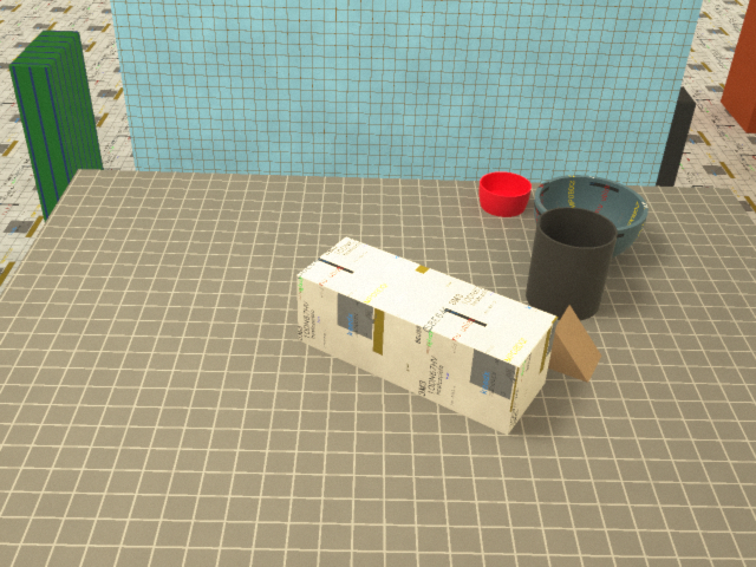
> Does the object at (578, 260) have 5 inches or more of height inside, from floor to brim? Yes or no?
no
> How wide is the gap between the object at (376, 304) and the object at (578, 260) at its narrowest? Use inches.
4 inches
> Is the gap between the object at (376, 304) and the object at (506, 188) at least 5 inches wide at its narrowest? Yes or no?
yes
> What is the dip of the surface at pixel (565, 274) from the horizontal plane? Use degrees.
90 deg
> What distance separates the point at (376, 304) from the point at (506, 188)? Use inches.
15 inches
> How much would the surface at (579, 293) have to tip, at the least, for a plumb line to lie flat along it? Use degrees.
1 deg
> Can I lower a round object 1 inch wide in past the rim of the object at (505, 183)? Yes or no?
yes
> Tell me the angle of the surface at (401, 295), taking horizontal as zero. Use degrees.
0 deg
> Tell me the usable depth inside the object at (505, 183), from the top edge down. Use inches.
1 inch
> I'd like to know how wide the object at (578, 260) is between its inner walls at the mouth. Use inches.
3 inches
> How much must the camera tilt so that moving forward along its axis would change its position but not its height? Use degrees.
35 deg
